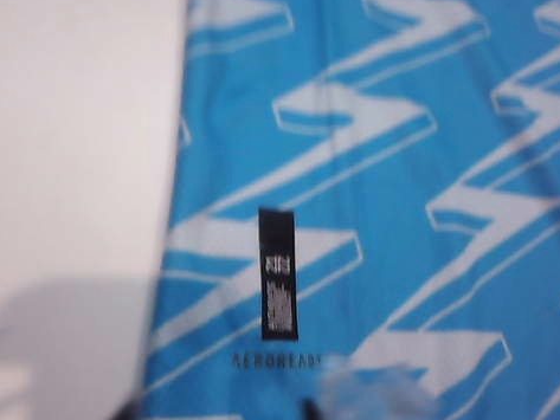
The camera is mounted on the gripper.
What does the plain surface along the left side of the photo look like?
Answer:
Pale, whitish and plain
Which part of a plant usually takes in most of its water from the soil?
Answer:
The roots take in most of a plant's water from the soil.
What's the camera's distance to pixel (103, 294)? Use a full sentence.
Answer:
The distance from the camera to pixel (103, 294) is 18.8 cm.
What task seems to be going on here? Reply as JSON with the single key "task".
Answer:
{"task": "handling a piece of blue patterned fabric"}
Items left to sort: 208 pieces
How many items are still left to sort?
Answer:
There are 208 pieces left to sort.
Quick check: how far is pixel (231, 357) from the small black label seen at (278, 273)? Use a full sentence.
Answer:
From pixel (231, 357) to the small black label seen at (278, 273) it is 3.8 cm.
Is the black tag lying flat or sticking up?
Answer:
Lying flat
